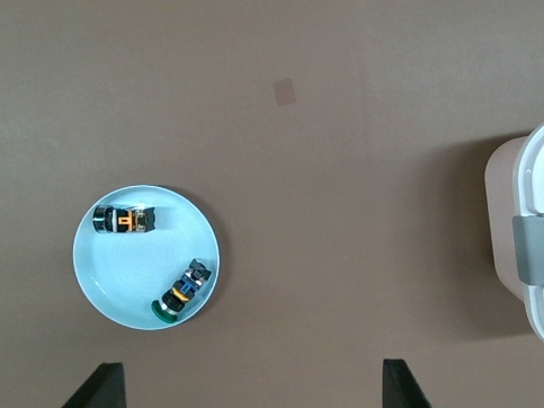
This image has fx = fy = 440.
**Question:** Where along the depth axis is the surface at (29,347), counting from the camera in centimeters?
**Answer:** 58.8 centimeters

**Question:** Is the surface at (217,89) more than 40 centimeters from where the picture was taken?
**Answer:** yep

**Question:** What distance separates the surface at (499,335) from the surface at (23,265) in centimeters?
**Answer:** 62.7 centimeters

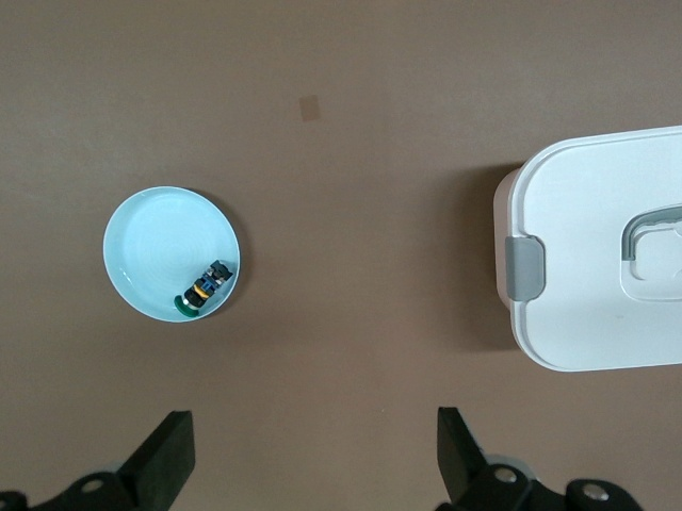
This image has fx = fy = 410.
**Question:** Where along the depth axis is the surface at (477,284), counting from the camera in centimeters?
**Answer:** 56.6 centimeters

**Question:** Is the surface at (522,382) more than 100 centimeters from where the picture was taken?
**Answer:** nope

**Question:** What distance separates the surface at (435,151) from the surface at (522,382) in centimeters?
**Answer:** 35.1 centimeters

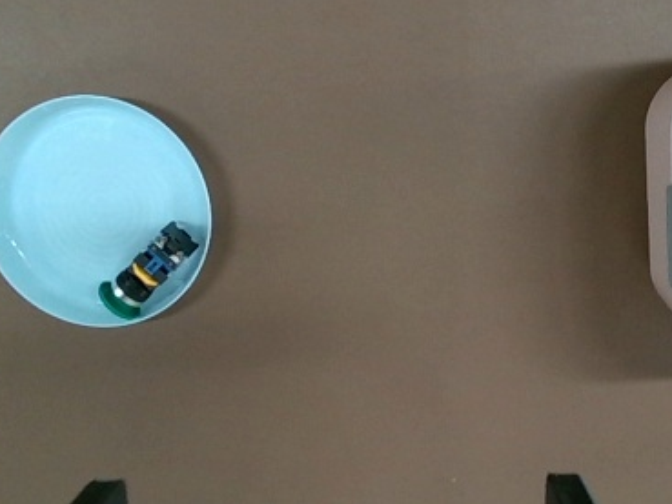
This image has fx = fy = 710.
**Question:** Where along the depth axis is the surface at (487,424), counting from the camera in centimeters?
**Answer:** 59.3 centimeters

**Question:** Is the surface at (532,102) more than 33 centimeters from where the picture was taken?
**Answer:** yep

**Question:** What distance separates the surface at (498,333) from the surface at (164,326) in centimeters?
**Answer:** 27.5 centimeters

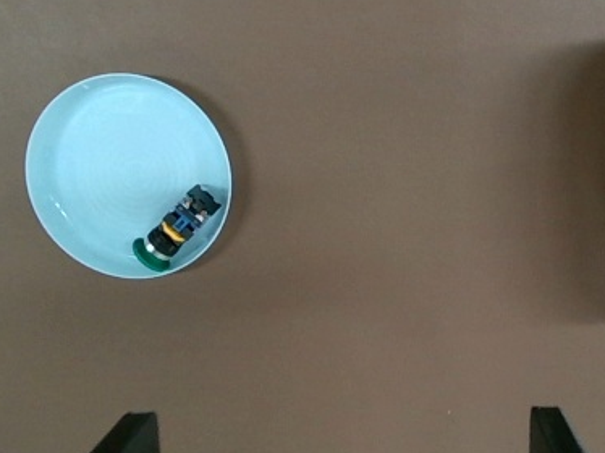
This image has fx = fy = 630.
**Question:** Where along the depth axis is the surface at (332,201), counting from the camera in centimeters?
**Answer:** 57.0 centimeters

**Question:** Is the surface at (445,118) more than 69 centimeters from where the picture was taken?
**Answer:** nope

**Question:** What distance separates the surface at (172,196) from the surface at (445,118) in centimeters?
**Answer:** 25.6 centimeters

